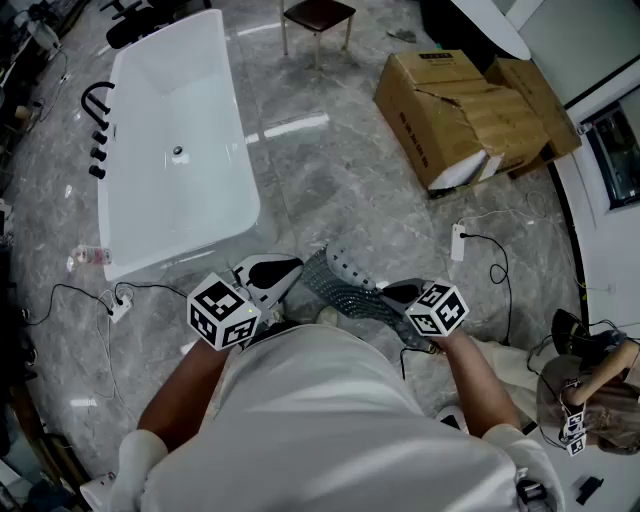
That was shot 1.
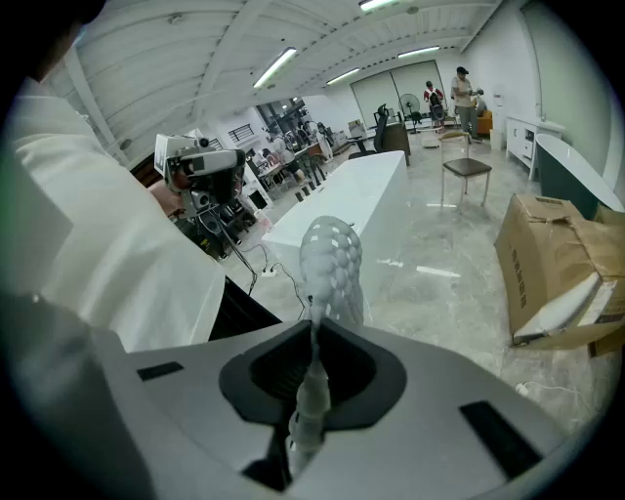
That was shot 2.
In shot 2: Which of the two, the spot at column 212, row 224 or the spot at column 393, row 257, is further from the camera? the spot at column 212, row 224
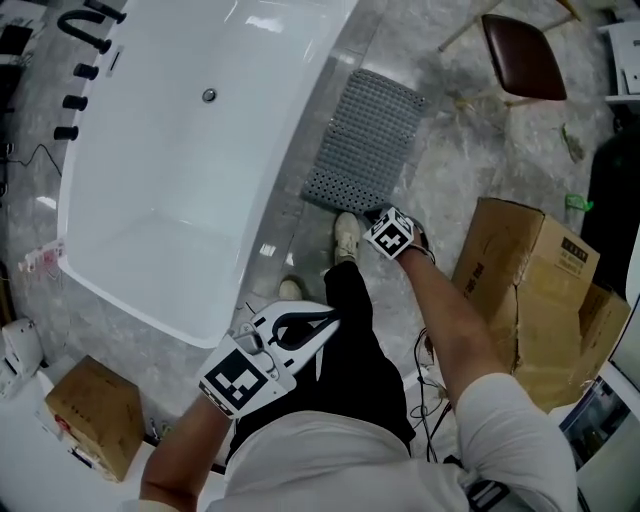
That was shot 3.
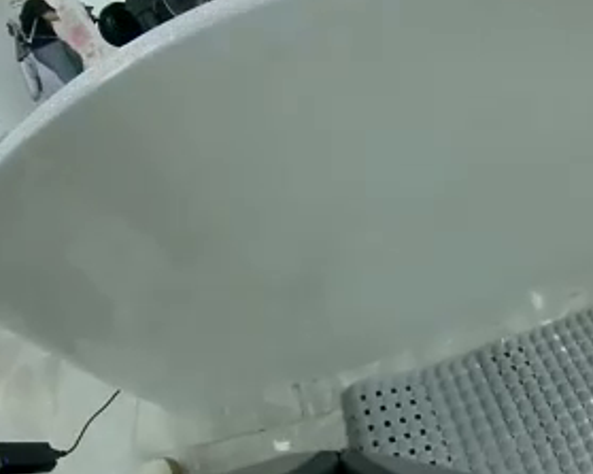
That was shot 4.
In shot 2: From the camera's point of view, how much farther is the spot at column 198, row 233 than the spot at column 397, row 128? 1.4 ft
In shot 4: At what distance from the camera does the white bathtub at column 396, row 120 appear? 0.8 ft
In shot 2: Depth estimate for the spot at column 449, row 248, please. 3.0 ft
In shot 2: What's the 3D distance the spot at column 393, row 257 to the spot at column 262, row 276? 4.7 ft
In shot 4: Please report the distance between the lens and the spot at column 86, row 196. 0.9 ft
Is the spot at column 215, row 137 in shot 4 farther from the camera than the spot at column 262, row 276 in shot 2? no
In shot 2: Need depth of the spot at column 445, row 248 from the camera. 3.1 ft
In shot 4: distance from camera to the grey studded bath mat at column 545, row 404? 1.3 ft
